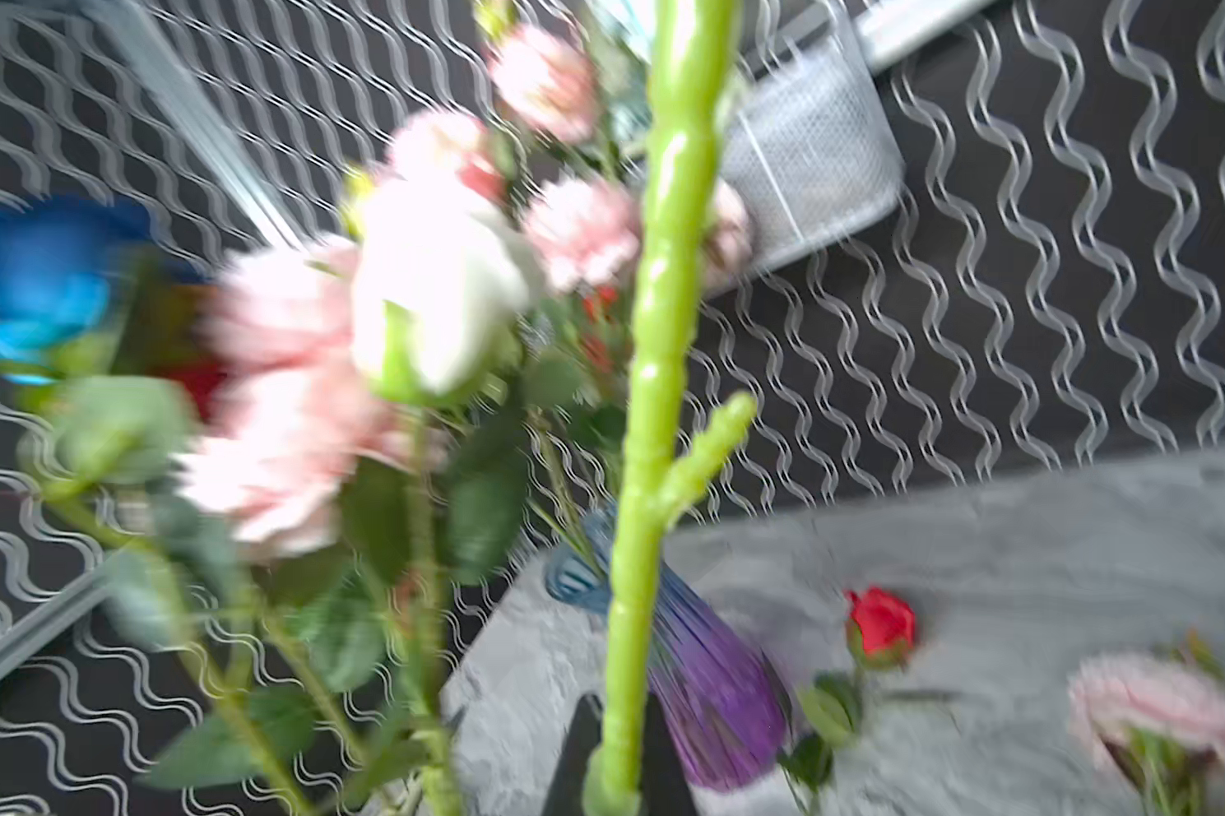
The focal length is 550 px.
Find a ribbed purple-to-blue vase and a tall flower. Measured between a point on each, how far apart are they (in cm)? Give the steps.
Ribbed purple-to-blue vase: at (713, 682), depth ≈ 41.5 cm
Tall flower: at (543, 76), depth ≈ 34.9 cm
Difference in the image plane ≈ 40.7 cm
Depth difference = 41.5 - 34.9 = 6.6 cm
Total distance = √(difference in the image plane² + depth difference²) = √(40.7² + 6.6²) = 41.2 cm
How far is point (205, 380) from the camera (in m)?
0.18
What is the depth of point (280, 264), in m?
0.18
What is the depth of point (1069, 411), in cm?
51.0
